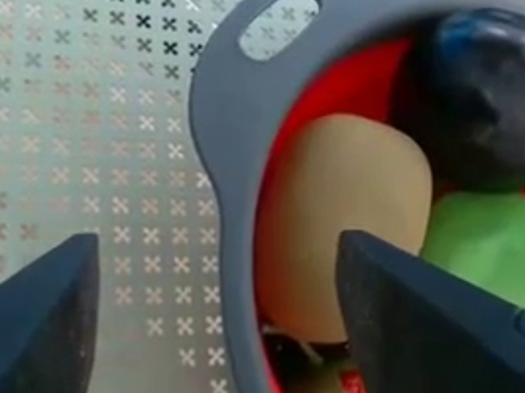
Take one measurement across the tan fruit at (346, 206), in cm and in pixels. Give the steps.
Physical size ≈ 6.9 cm
Edge pixels: (303, 338), (375, 122)
Size in the image = sqrt((375 - 303)^2 + (338 - 122)^2) = 228 px
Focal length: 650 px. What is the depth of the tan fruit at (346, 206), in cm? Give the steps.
Depth = focal length * physical size / size in the image = 650 * 6.9 / 228 = 19.7 cm
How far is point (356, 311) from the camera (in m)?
0.098
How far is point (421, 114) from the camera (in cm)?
20.0
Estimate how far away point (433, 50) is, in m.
0.200
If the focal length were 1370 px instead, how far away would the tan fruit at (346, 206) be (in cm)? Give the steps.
Depth = focal length * physical size / size in the image = 1370 * 6.9 / 228 = 41.5 cm
